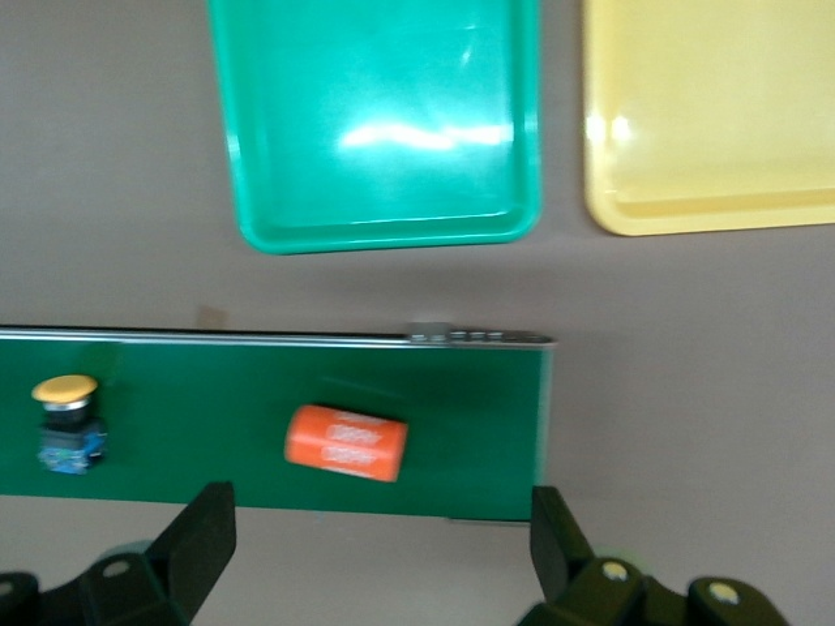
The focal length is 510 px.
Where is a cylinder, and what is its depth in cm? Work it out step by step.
Position in the image: (347, 442)
Edges: (288, 431), (402, 454)
Size in the image = √((402 - 288)² + (454 - 431)²) = 116 px
True size ≈ 9.0 cm
Distance from the camera = focal length × true size / size in the image = 510 × 9.0 / 116 = 39.6 cm
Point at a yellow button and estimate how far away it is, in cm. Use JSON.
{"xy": [68, 420], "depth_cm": 40.8}
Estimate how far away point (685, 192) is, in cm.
41.7
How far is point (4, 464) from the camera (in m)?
0.44
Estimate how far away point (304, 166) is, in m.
0.43
